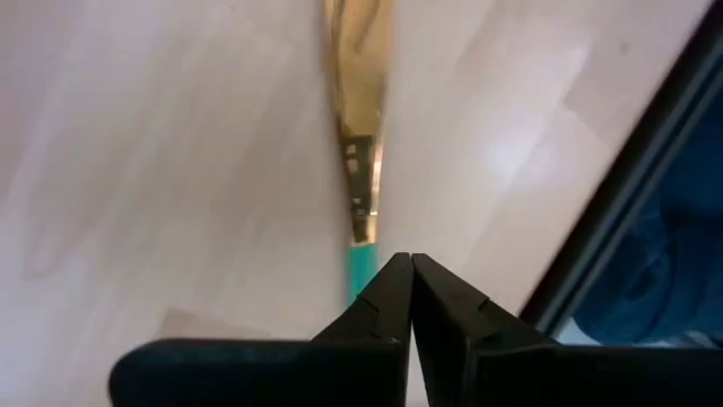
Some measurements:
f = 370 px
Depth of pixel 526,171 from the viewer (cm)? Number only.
14.1

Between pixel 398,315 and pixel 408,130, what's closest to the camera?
pixel 398,315

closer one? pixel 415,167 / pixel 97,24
pixel 97,24

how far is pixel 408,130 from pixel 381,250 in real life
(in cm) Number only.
4.1

